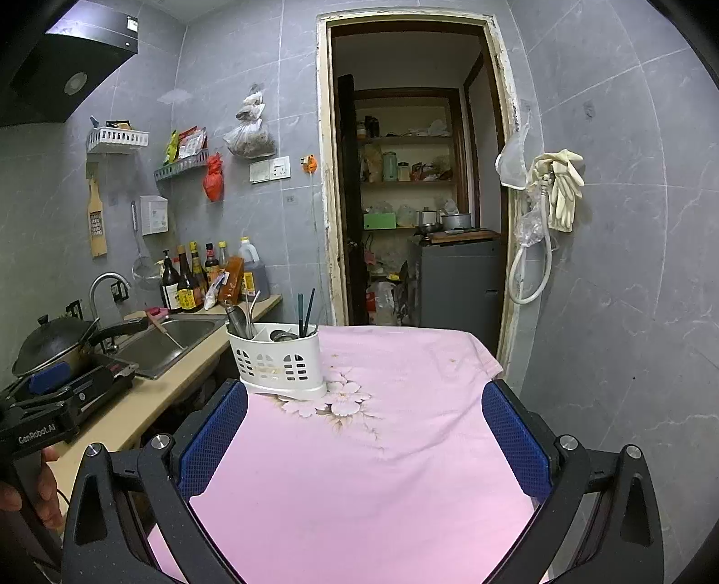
Prompt: Is the white slotted utensil holder at (280, 362) less than 70 cm away from where the picture was taken? Return a boolean.
Response: true

Prompt: how far is it the pink floral cloth at (383, 450) to pixel (408, 107)
In centimetres, please.
Response: Estimated: 240.3 cm.

Prompt: For pixel (476, 200) and the pink floral cloth at (383, 450), whose distance to the camera is larger?
Response: I'd go with pixel (476, 200).

Prompt: I'm trying to tell which is farther from the camera, pixel (464, 268) or pixel (235, 201).
Response: I'd go with pixel (464, 268).

Prompt: Given pixel (216, 143) and pixel (408, 107), return the one farther from the camera.
Response: Pixel (408, 107).

Prompt: Judging from the image, how far is pixel (172, 170) from the white slotted utensil holder at (280, 362) in centimetres?
Response: It's about 98.1 cm.

Prompt: What depth does the camera see pixel (174, 124) at in centimetres?
Response: About 91.3 cm.

